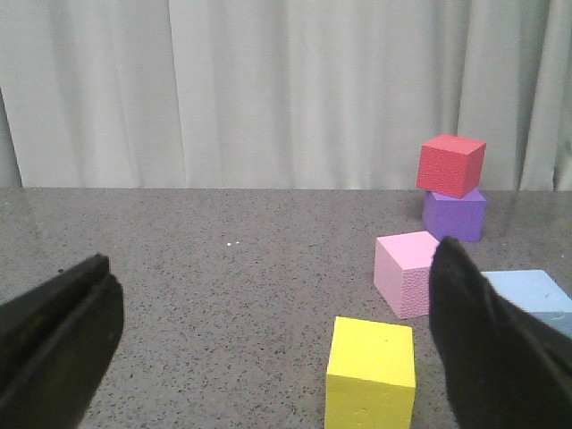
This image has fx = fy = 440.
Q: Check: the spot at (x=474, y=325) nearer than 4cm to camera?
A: No.
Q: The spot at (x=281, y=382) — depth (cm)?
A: 37cm.
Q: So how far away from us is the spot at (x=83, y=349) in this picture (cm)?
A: 8cm.
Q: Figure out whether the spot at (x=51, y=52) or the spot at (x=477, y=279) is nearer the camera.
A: The spot at (x=477, y=279).
